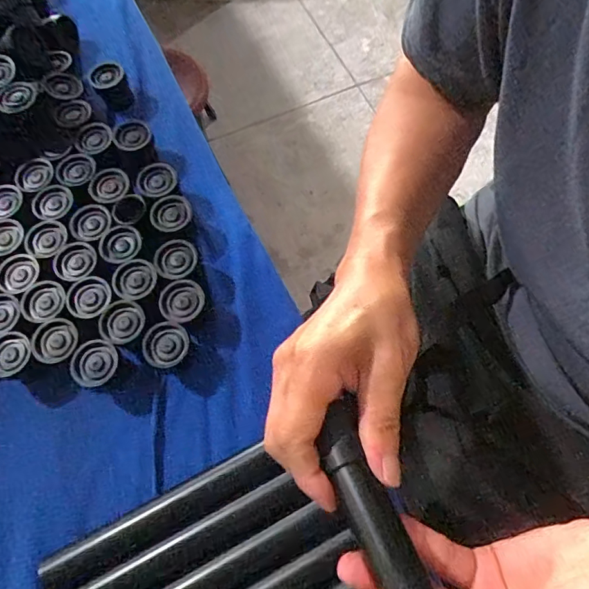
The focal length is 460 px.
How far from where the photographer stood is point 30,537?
33.7cm

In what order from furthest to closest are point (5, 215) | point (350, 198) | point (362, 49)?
point (362, 49) → point (350, 198) → point (5, 215)

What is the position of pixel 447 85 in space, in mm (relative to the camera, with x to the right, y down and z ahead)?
(116, -159, 348)

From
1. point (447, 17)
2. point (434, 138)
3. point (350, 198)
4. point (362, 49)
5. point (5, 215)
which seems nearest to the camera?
point (447, 17)

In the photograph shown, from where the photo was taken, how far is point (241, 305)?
387mm

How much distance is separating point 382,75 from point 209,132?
0.550 m

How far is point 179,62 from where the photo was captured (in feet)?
3.376

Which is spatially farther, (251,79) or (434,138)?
(251,79)

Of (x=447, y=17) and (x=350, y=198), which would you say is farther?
(x=350, y=198)

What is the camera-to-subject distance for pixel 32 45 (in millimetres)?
428

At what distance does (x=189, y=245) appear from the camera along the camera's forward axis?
37.5 cm

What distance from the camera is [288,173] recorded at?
122.6 centimetres

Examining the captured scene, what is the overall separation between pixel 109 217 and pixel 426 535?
32.5 cm

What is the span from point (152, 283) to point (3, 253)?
5.21 inches

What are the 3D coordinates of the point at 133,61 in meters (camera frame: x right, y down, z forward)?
(-0.168, -0.243, 0.478)

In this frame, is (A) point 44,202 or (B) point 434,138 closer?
(B) point 434,138

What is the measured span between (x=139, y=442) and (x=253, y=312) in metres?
0.134

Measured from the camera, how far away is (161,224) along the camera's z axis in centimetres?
38.1

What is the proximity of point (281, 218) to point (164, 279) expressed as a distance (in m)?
0.838

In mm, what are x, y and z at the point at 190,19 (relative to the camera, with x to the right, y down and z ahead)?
(-312, -820, 1370)

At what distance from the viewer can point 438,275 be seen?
17.50 inches

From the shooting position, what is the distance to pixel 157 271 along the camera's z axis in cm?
36.6

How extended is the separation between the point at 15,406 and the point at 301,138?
107.0 cm
